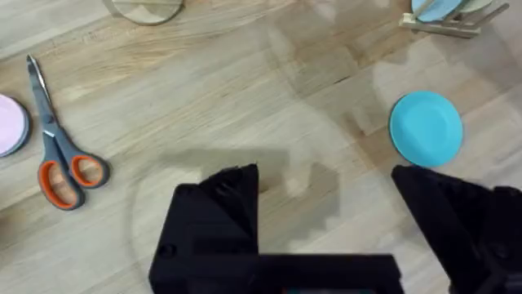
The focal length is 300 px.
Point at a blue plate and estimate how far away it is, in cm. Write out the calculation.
Position in the image: (426, 131)
Endpoints: (409, 94), (443, 163)
Span in the image = √((443 − 409)² + (163 − 94)²) = 77 px
Real span ≈ 11.4 cm
Distance = focal length × real span ÷ span in the image = 300 × 11.4 ÷ 77 = 44.4 cm
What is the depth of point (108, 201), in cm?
38.7
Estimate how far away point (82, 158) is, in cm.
37.9
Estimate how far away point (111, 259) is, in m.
0.379
